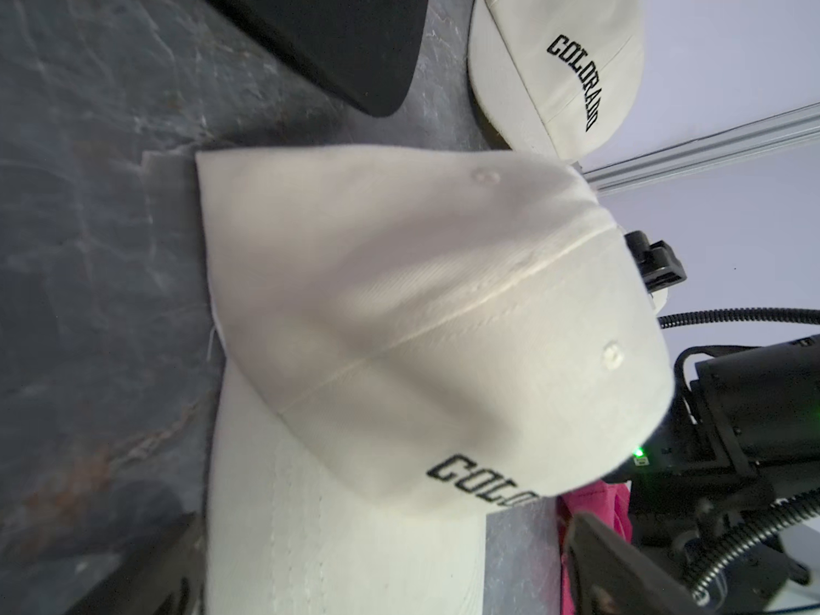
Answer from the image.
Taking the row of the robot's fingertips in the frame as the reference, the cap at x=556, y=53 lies above it.
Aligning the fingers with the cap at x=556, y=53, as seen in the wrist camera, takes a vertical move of 13.2 cm up.
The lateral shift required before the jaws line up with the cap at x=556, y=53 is 13.4 cm to the right.
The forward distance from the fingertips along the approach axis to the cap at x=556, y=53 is 26.8 cm.
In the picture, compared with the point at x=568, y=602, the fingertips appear higher.
